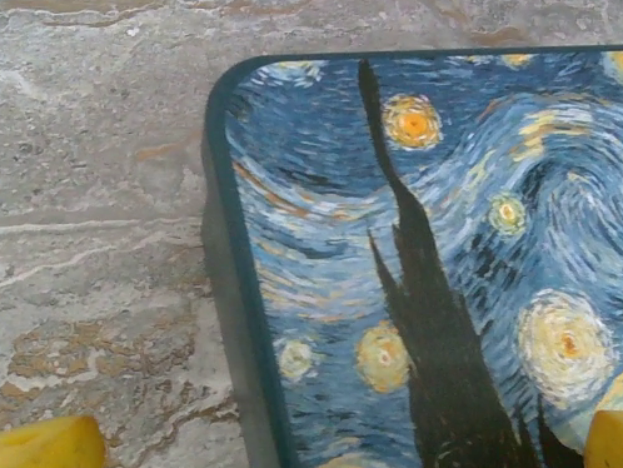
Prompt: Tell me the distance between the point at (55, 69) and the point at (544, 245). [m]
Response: Approx. 0.159 metres.

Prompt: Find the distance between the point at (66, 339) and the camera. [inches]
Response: Approx. 5.7 inches.

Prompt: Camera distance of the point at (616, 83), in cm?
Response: Approx. 11.8 centimetres.

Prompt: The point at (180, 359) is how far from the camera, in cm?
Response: Approx. 15.1 centimetres.

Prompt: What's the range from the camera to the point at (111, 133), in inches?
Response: Approx. 6.5 inches.

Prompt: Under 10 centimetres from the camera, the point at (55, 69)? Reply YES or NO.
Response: NO.

